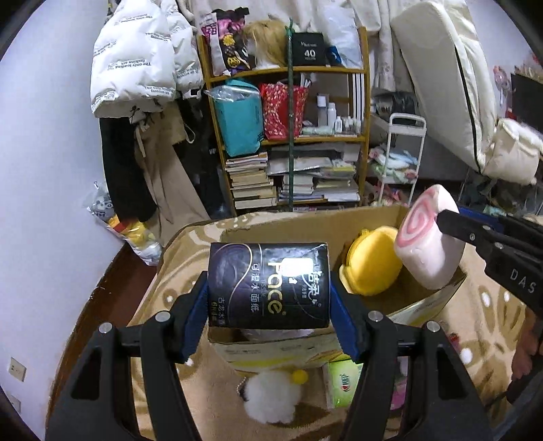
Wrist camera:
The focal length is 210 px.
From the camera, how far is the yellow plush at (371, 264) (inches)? About 9.0 in
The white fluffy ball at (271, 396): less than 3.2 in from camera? No
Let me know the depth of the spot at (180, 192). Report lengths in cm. About 89.6 cm
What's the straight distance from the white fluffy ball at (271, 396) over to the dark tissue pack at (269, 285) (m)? About 0.132 m
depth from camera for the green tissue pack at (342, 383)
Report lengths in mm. About 148 mm
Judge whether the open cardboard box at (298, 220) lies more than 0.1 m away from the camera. Yes
